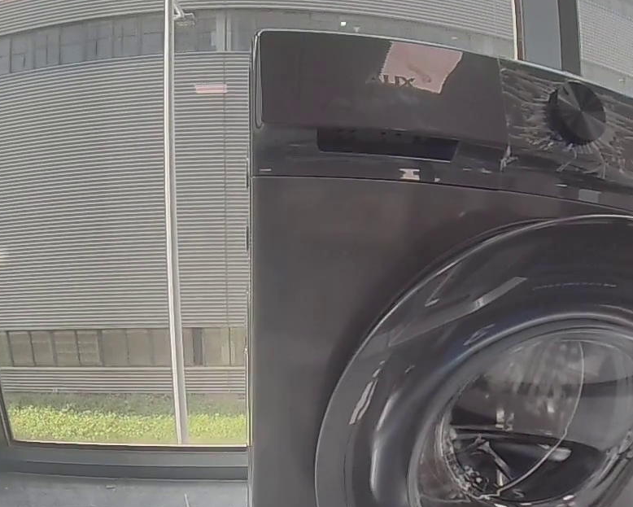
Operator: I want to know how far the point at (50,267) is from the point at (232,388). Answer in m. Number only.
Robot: 0.559
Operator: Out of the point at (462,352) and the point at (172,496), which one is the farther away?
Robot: point at (172,496)
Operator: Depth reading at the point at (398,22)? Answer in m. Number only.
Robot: 1.006
